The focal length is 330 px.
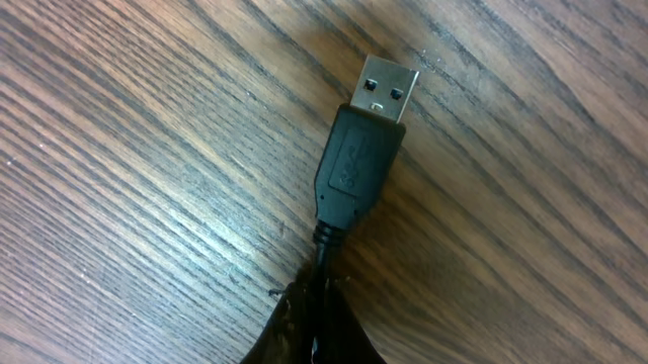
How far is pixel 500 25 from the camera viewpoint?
73 mm

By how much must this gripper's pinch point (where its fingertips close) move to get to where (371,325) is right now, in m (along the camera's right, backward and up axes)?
(0.015, -0.003, -0.008)

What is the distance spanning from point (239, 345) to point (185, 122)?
71 millimetres

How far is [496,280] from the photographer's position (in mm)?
90

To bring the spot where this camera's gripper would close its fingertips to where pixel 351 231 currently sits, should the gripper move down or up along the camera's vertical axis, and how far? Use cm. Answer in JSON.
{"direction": "up", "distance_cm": 2.2}

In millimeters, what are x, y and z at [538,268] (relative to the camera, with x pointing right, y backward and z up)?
(58, -87, -24)

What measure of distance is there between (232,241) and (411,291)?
5.3 centimetres

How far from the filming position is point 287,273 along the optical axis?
0.096 meters

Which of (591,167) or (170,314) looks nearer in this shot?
(591,167)

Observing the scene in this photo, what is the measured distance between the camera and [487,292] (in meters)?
0.091

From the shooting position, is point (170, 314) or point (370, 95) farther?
point (170, 314)

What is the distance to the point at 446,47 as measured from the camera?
0.247 feet

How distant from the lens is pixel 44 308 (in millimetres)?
109

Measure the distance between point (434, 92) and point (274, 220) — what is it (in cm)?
5.3

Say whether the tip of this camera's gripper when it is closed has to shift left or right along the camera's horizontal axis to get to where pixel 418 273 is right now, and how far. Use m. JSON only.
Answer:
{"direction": "right", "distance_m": 0.027}

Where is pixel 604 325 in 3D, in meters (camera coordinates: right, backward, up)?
(0.078, -0.090, -0.040)

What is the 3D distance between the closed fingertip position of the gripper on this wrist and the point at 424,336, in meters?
0.033

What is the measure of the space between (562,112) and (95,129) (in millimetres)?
120

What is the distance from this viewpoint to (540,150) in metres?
0.079

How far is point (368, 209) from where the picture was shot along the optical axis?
0.263 feet

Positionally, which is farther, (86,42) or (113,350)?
(113,350)

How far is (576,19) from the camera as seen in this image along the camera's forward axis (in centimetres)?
7.1

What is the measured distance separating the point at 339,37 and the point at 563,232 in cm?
7.5

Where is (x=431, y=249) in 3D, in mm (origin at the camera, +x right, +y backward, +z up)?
(30, -89, -19)
